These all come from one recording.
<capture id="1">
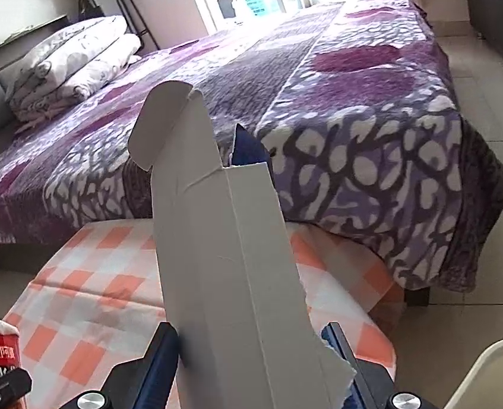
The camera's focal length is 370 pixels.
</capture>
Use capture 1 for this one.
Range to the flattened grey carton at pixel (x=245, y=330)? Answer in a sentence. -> That's 94 millimetres.
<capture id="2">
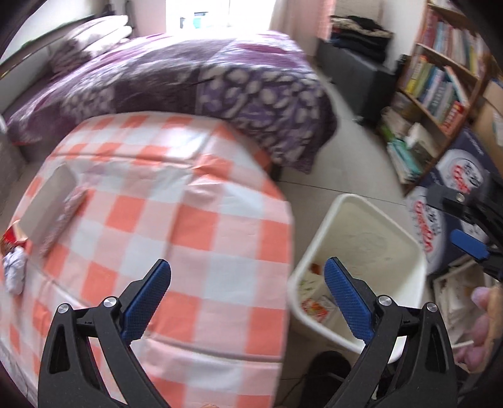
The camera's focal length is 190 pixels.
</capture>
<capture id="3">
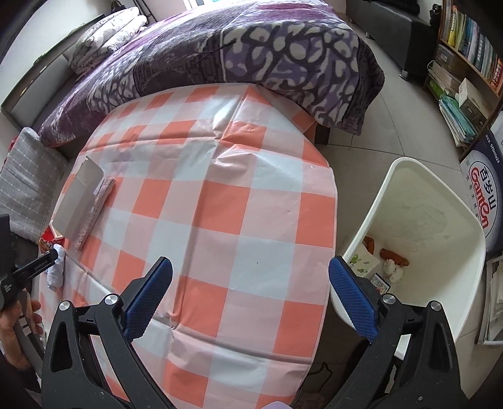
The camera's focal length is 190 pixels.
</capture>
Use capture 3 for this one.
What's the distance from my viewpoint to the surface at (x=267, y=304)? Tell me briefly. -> Roughly 166 millimetres from the viewpoint.
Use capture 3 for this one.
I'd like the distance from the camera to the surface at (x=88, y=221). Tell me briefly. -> 242 millimetres or so.
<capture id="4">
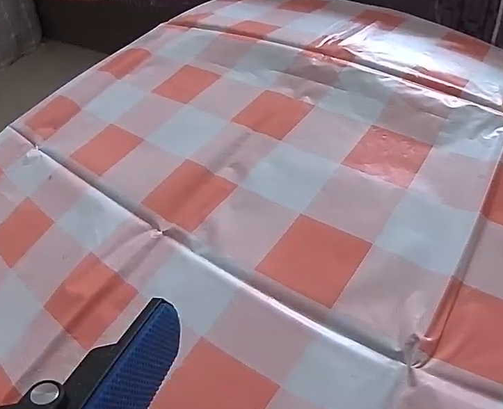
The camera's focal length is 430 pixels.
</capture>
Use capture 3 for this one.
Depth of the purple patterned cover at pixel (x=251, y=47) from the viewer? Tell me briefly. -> About 284 millimetres from the camera.
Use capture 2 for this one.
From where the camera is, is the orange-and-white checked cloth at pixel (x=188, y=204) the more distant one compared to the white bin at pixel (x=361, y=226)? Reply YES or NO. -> NO
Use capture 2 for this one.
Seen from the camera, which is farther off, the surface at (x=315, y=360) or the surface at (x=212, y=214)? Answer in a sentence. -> The surface at (x=315, y=360) lies farther out.
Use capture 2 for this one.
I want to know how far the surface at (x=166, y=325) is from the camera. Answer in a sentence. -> It's roughly 171 millimetres from the lens.
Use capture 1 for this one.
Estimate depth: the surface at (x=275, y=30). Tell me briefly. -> Roughly 1255 millimetres from the viewpoint.
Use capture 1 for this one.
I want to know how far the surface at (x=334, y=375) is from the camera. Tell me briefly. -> 88 millimetres from the camera.
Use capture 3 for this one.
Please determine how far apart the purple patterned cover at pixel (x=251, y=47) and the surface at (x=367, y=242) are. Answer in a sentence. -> My estimate is 486 millimetres.
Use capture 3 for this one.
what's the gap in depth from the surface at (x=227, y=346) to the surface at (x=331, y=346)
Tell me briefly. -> 175 millimetres more distance.
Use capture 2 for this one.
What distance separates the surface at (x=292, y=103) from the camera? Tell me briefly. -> Roughly 362 millimetres.
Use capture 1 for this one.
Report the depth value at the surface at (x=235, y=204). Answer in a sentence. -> That's 113 millimetres.
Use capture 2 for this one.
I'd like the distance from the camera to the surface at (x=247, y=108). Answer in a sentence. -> The camera is 384 millimetres from the surface at (x=247, y=108).
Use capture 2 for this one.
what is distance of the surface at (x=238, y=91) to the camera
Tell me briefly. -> About 367 millimetres from the camera.
